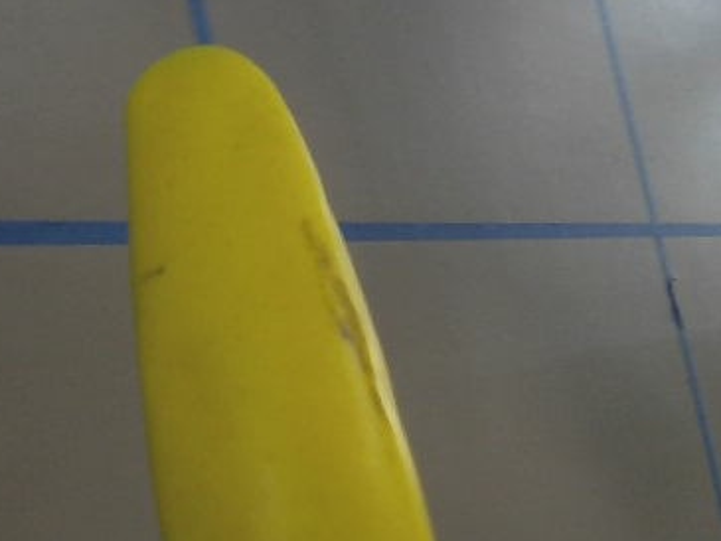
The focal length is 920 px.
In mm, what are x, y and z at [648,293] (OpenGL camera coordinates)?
(206, -17, -677)

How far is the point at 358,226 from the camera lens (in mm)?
475

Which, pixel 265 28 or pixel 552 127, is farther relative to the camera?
pixel 552 127

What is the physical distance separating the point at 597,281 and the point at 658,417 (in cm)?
10.6

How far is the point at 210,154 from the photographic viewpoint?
0.155 m

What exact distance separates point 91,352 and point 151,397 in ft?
0.751

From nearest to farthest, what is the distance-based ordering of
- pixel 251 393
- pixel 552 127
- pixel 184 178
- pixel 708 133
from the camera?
pixel 251 393 → pixel 184 178 → pixel 552 127 → pixel 708 133

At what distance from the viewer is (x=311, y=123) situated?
1.531 feet

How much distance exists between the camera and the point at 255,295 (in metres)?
0.135

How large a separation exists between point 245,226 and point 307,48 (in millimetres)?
351

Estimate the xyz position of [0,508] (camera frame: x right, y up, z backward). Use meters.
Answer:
(-0.126, -0.084, -0.312)

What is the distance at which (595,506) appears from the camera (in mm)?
569

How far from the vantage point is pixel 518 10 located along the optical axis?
0.635 m

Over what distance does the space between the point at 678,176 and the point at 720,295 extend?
101mm

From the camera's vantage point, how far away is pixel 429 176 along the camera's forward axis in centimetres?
52.7

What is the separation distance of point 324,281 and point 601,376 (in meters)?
0.500

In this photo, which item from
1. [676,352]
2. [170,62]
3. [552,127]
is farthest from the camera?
[676,352]

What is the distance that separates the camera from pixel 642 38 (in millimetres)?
761

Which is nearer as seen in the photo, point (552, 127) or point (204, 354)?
point (204, 354)

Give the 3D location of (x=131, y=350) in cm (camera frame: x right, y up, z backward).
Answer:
(-9.2, -3.2, -36.3)

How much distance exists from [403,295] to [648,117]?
13.65 inches

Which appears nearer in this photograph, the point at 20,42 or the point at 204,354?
the point at 204,354

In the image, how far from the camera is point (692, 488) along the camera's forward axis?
0.658m
